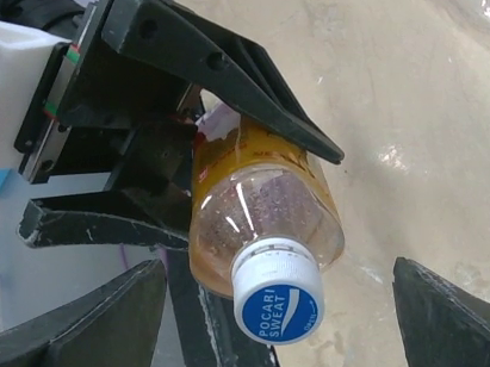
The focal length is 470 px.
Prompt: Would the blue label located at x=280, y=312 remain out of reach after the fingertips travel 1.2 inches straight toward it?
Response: No

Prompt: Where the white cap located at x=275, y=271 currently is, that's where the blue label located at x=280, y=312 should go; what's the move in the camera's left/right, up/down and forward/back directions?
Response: Left: 0.1 inches, then up: 0.5 inches, then back: 0.1 inches

